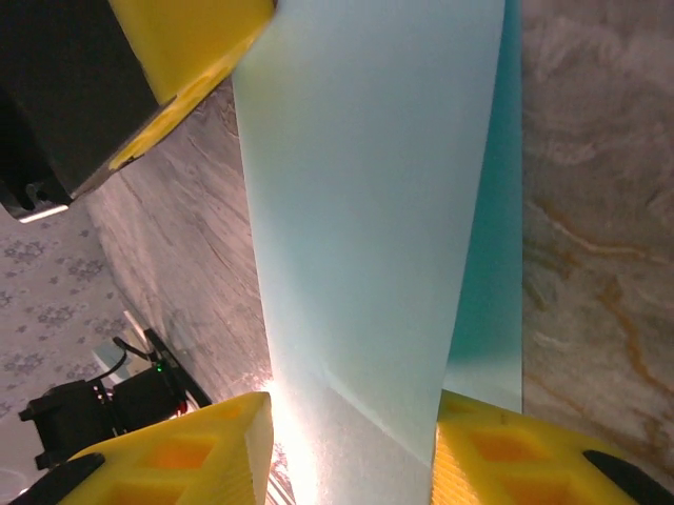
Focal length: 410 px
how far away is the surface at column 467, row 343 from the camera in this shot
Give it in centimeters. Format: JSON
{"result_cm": 9.6}
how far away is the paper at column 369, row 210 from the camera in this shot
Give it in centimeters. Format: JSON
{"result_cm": 10.2}
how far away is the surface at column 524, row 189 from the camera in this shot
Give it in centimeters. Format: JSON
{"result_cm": 7.2}
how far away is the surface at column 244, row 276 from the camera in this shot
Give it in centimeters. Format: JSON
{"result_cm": 19.5}
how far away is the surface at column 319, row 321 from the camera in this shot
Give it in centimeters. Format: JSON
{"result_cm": 13.3}
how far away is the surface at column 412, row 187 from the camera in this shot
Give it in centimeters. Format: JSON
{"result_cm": 9.0}
